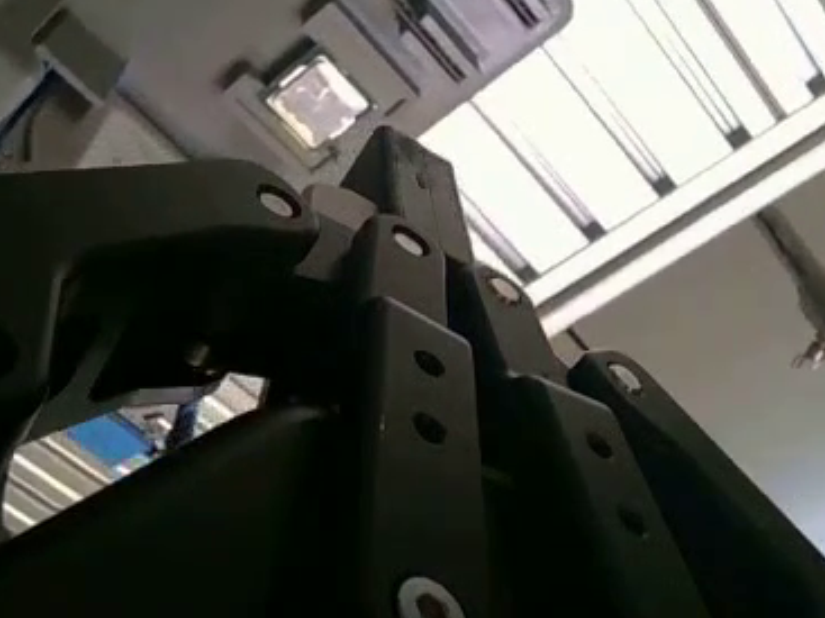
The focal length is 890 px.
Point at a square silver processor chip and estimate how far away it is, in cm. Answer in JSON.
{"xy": [315, 100], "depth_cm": 37.1}
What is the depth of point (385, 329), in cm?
9.3
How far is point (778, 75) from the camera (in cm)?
38.6
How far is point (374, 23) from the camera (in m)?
0.364
